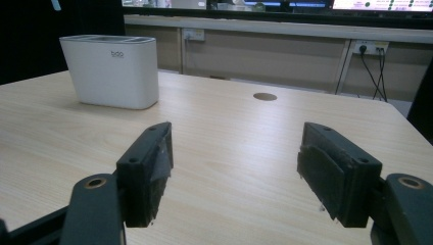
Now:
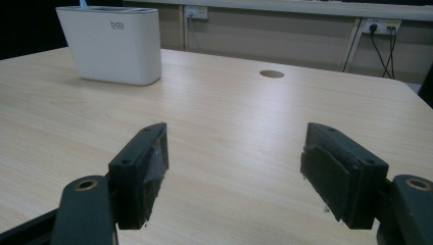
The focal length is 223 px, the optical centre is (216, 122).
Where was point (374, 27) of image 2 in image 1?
[363, 48]
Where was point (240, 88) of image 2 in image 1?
[234, 111]
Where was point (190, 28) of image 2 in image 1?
[187, 49]
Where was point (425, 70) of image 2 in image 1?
[415, 89]
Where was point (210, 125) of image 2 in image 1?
[205, 149]
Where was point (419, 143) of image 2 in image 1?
[405, 165]
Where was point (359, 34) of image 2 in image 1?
[350, 54]
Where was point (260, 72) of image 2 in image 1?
[254, 95]
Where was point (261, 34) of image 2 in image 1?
[256, 54]
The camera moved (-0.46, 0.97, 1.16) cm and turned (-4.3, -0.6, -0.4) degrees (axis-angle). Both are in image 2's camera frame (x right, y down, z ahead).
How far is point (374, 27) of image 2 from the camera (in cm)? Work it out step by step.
In image 1: (363, 48)
Lens distortion: small
Corrected for the turn = (363, 48) rotated by (4.3, 0.6, 0.4) degrees = (371, 29)
Parallax in x = 371 - 374 = -3 px, too small to triangulate
Depth ~ 128.2 cm
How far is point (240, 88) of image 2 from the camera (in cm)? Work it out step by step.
In image 1: (234, 111)
Lens distortion: small
Corrected for the turn = (234, 111) rotated by (4.3, 0.6, 0.4) degrees = (237, 94)
Parallax in y = 94 - 88 = 6 px, too small to triangulate
Depth ~ 38.0 cm
